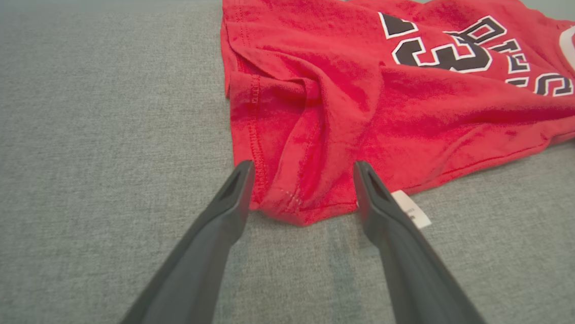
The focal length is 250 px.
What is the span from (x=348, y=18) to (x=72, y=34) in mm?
239

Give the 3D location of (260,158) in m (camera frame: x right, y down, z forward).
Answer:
(-0.015, -0.002, 0.145)

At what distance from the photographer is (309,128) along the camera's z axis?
0.152m

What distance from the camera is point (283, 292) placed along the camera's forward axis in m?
0.114

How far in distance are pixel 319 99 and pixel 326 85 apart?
0.010 meters

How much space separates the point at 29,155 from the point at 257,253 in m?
0.143

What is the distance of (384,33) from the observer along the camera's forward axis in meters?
0.203

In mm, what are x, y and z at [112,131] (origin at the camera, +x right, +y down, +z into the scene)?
(-106, -18, 151)

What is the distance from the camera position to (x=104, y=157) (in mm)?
141

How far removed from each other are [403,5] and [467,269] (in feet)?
0.813

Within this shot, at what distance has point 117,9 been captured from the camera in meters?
0.238

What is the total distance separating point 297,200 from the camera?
0.127 metres

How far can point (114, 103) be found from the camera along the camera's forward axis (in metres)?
0.164

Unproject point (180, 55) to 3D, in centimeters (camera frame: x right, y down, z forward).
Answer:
(-8.5, -8.5, 19.7)

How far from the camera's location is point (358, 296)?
0.115 metres

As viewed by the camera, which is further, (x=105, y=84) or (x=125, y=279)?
(x=105, y=84)

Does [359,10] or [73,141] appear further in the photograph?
[359,10]

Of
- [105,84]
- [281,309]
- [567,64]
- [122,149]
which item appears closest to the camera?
[281,309]

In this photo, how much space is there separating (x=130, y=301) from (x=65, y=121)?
0.120 metres

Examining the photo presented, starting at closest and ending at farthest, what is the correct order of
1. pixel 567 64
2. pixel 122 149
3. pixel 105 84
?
1. pixel 122 149
2. pixel 105 84
3. pixel 567 64

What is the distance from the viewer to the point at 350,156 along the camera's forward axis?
13.9 cm

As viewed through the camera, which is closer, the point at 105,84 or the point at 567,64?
the point at 105,84

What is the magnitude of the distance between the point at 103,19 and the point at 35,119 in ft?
0.424
